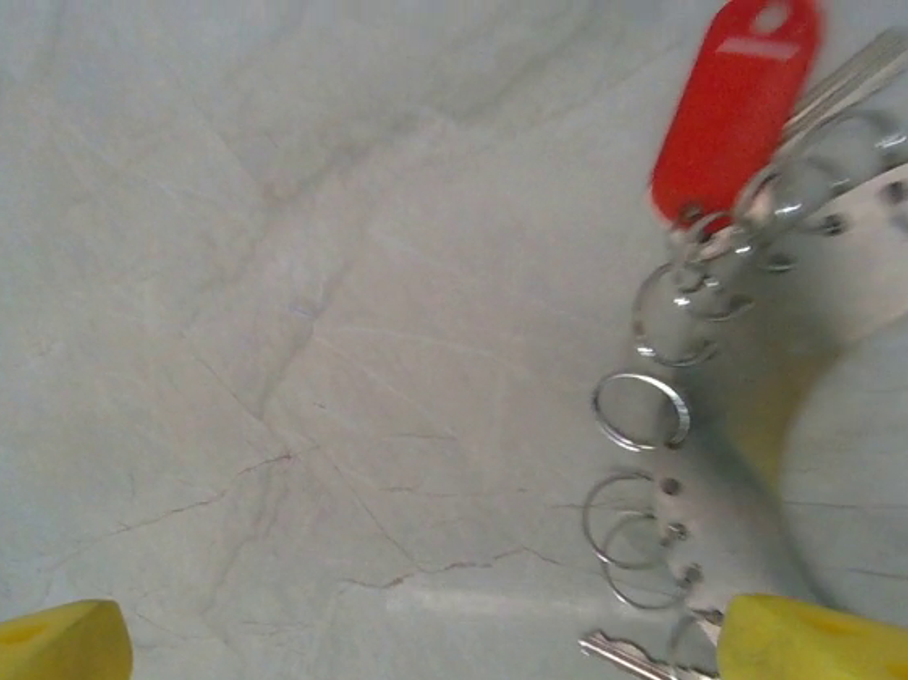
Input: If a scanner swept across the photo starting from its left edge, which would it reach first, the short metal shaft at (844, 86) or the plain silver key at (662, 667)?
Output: The plain silver key.
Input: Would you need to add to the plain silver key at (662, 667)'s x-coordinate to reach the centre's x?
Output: No.
